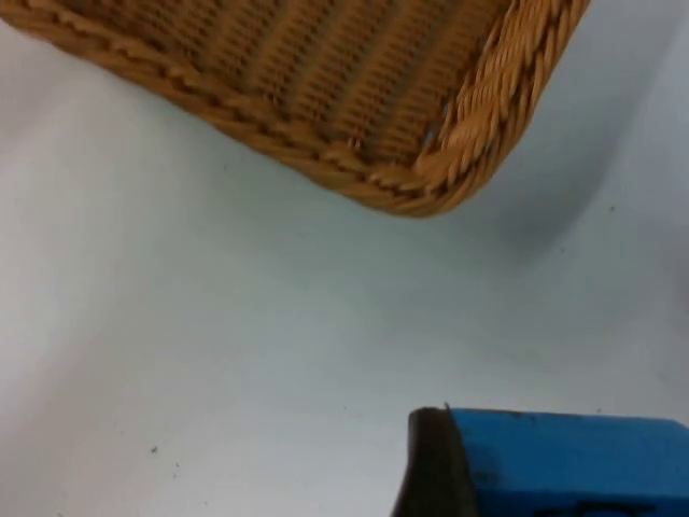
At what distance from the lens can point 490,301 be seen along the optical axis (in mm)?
300

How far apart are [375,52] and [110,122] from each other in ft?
0.444

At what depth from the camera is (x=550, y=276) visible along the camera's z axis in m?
0.300

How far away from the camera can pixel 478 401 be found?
0.292m

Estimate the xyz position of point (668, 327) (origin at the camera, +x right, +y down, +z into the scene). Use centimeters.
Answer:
(14.3, 2.3, 29.3)

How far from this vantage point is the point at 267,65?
1.041 ft

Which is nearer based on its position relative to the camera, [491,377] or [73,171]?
[491,377]

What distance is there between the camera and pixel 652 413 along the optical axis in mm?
286

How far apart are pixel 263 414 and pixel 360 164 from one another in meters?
0.122

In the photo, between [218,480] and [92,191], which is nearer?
[218,480]

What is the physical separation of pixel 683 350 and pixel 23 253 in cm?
30.7

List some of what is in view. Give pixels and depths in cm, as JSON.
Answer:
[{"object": "blue cube", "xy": [571, 464], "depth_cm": 10.1}]

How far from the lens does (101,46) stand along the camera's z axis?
10.44 inches

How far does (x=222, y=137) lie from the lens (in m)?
0.324

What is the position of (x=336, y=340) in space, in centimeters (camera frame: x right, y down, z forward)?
(-0.3, 2.9, 30.1)

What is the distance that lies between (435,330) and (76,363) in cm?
16.7

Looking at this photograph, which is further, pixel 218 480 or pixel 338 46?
pixel 338 46

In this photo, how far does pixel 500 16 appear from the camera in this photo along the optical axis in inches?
12.39
